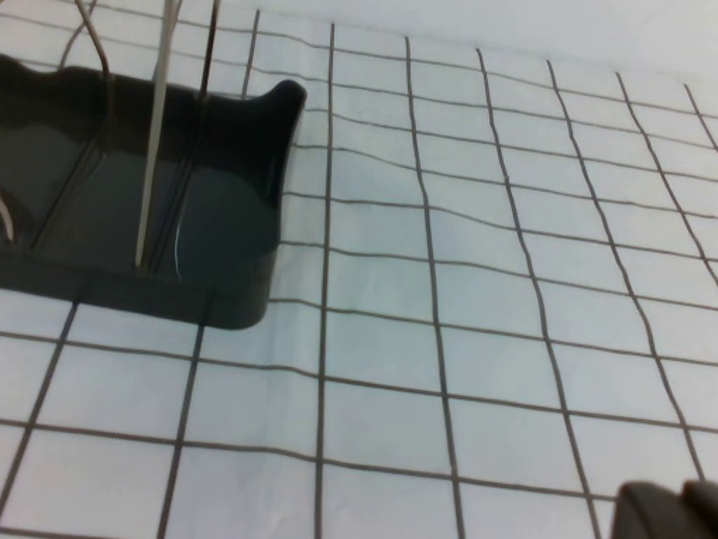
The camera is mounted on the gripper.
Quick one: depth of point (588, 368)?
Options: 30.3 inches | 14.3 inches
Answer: 14.3 inches
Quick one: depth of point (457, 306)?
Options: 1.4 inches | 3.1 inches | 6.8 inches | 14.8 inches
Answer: 14.8 inches
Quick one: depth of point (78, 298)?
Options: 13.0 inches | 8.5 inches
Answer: 13.0 inches
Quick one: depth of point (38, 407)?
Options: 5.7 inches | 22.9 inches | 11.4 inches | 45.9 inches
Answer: 11.4 inches
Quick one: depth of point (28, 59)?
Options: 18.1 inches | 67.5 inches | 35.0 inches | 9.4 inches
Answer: 18.1 inches
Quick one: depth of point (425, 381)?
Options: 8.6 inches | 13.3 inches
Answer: 13.3 inches
